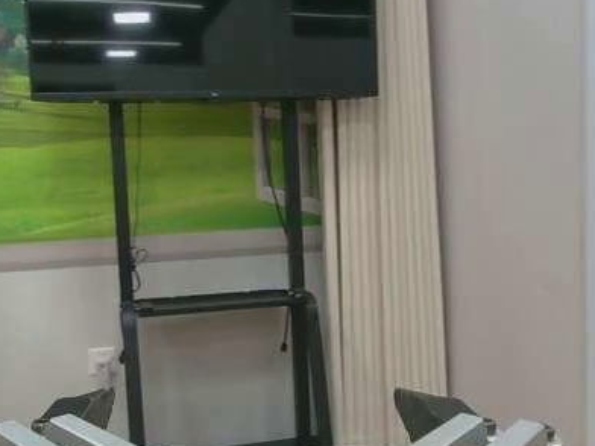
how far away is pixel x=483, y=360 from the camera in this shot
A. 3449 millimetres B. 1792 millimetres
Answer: B
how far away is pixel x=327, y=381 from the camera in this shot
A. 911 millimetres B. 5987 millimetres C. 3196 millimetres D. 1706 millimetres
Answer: D
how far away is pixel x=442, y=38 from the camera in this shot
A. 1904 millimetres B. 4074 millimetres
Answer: A
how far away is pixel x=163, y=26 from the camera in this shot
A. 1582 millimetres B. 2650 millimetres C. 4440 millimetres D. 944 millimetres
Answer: A
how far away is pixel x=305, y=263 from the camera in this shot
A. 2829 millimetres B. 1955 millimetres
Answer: B
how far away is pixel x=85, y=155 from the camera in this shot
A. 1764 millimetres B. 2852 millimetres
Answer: A
